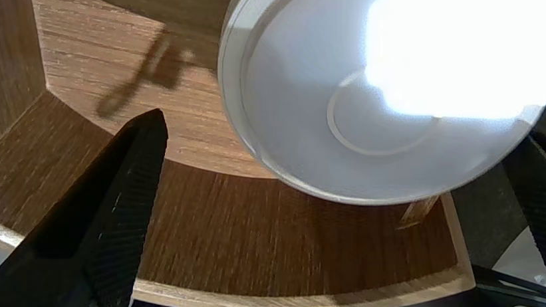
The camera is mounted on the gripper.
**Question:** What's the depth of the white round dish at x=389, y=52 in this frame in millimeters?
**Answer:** 89 millimeters.

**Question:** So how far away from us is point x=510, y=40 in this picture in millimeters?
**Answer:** 86 millimeters.

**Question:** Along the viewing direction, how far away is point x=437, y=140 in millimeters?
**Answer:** 103 millimeters.

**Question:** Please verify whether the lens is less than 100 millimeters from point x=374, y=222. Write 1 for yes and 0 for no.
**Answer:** 0

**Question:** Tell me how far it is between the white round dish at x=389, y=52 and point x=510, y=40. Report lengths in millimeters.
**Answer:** 25 millimeters.

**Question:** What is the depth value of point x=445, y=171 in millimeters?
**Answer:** 109 millimeters.

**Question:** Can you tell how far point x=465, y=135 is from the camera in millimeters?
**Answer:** 101 millimeters.

